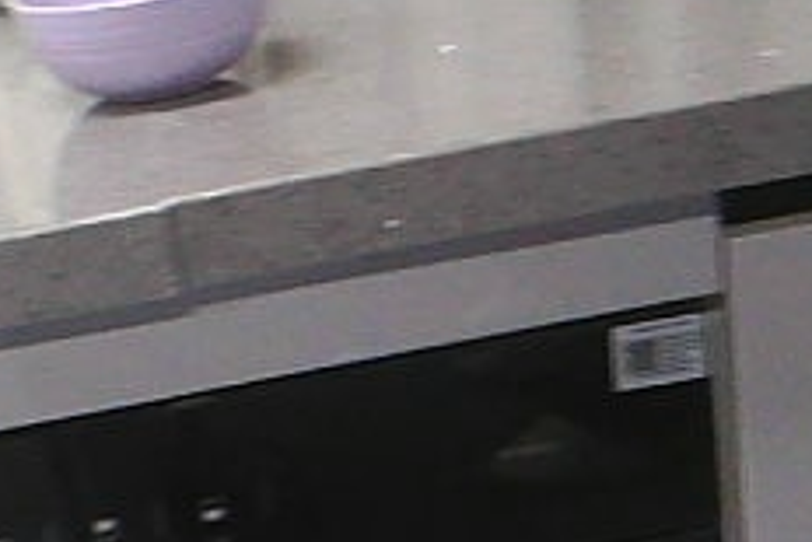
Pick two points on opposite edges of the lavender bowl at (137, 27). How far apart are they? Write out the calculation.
Physical size ~ 11.2 cm
Edges: (36, 44), (263, 7)
Size in pixels = sqrt((263 - 36)**2 + (44 - 7)**2) = 230 px
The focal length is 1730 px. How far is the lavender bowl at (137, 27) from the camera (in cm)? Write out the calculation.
Distance from the camera = focal length * physical size / size in pixels = 1730 * 11.2 / 230 = 84.2 cm
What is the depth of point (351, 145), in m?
0.725
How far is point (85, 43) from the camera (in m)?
0.820
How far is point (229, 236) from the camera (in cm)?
69.9
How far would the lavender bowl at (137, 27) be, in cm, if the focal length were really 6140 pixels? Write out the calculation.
Distance from the camera = focal length * physical size / size in pixels = 6140 * 11.2 / 230 = 299.0 cm
